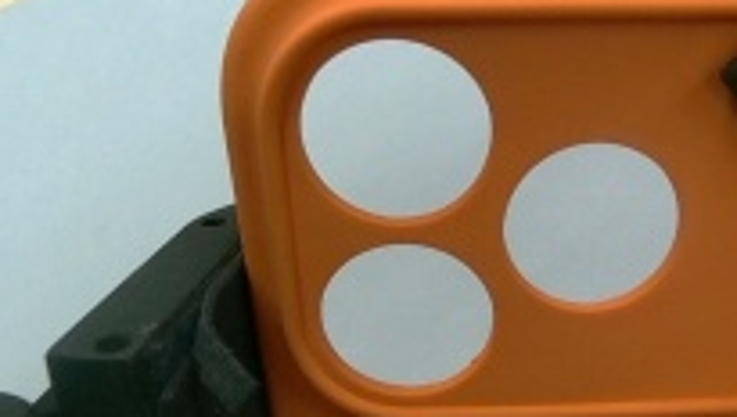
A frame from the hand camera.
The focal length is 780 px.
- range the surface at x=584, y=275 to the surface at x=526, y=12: 19 cm.
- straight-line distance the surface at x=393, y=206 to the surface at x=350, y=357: 6 cm.
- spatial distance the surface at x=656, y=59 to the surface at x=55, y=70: 30 cm.
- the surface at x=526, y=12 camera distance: 6 cm.
